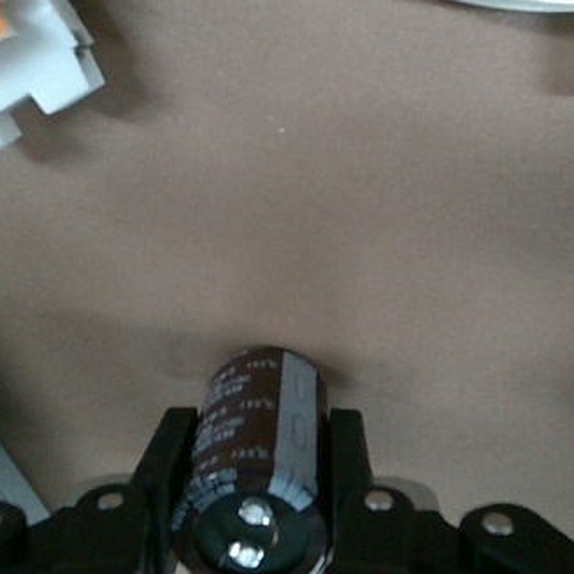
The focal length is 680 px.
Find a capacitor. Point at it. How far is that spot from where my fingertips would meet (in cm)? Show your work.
Where the fingertips would meet: at (261, 473), depth ≈ 16.4 cm
Capacitor: at (250, 529), depth ≈ 12.5 cm
Ahead = object depth − fingertip depth = 12.5 − 16.4 = -3.9 cm
Right of the fingertips ≈ 0.0 cm
Down from the fingertips ≈ -0.5 cm
Total distance = √(ahead² + right² + down²) = √((-3.9)² + 0.0² + (-0.5)²) = 3.9 cm
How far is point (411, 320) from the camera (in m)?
0.160
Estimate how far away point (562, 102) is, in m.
0.144
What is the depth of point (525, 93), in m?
0.143
